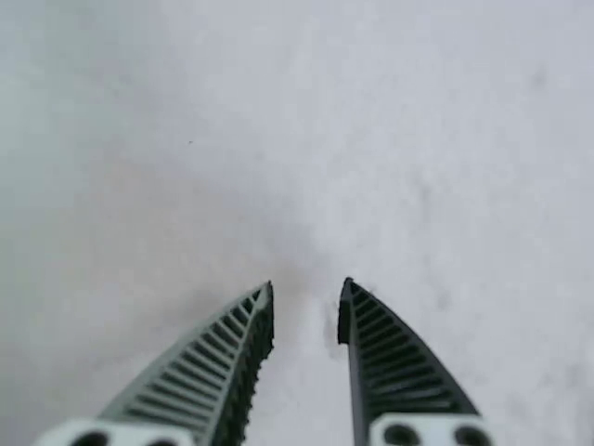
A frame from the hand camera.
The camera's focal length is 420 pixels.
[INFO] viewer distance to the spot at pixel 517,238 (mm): 143
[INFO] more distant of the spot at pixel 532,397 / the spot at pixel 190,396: spot at pixel 532,397
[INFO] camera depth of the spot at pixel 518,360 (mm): 141
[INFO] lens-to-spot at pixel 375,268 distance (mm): 144
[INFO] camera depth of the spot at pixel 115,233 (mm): 147
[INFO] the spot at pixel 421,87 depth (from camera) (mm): 146
